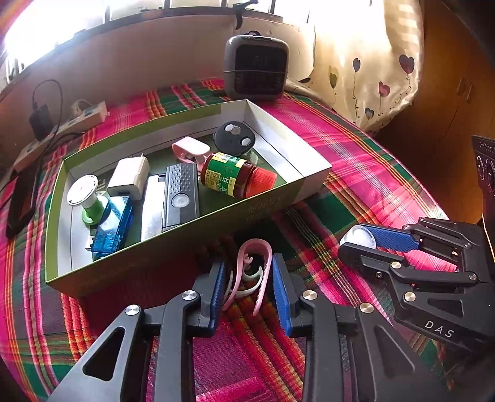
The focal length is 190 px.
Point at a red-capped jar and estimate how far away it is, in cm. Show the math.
Location: (225, 173)
Edge pixels: (230, 196), (244, 159)
Size in pixels = √((244 - 230)² + (196 - 159)²) = 40 px
True size ≈ 3.0 cm
Distance from the camera = focal length · true size / size in pixels = 190 · 3.0 / 40 = 14.2 cm
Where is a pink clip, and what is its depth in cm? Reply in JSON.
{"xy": [255, 246], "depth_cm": 12.3}
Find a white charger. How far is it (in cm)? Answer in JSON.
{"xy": [129, 176], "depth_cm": 13.9}
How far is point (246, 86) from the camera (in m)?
0.286
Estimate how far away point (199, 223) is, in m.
0.109
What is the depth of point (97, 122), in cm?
24.4
